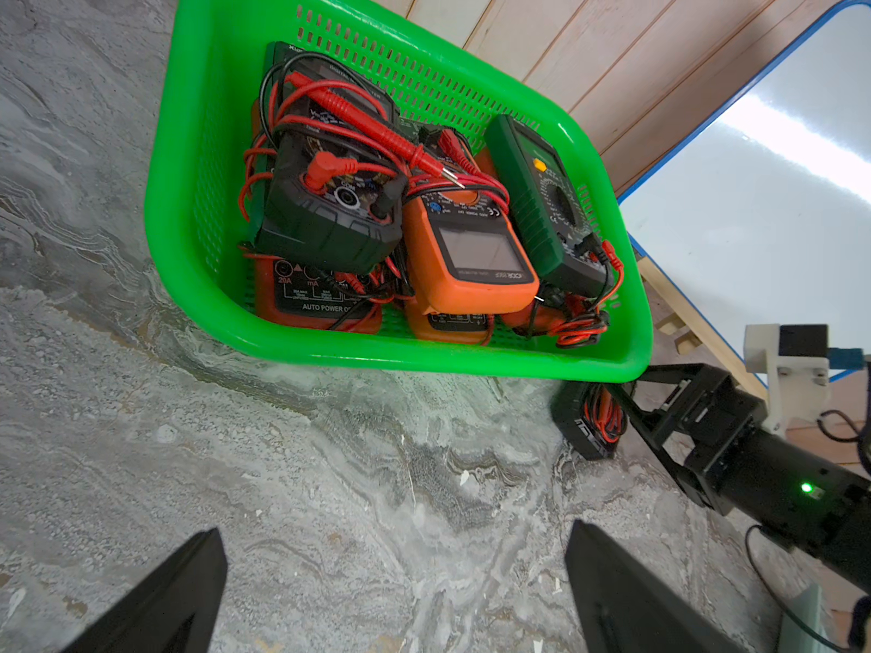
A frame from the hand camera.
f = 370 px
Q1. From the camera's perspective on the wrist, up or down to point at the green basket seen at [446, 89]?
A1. Up, in the image.

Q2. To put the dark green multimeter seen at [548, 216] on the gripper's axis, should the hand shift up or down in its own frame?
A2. You'd move up.

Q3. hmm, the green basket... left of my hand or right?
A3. Right, that's it.

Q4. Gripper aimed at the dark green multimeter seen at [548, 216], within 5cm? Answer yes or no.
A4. No

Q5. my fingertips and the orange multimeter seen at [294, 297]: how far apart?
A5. Around 17.0cm, I'd say.

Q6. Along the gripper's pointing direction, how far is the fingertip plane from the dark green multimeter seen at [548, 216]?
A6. Roughly 22.4cm ahead of the tips.

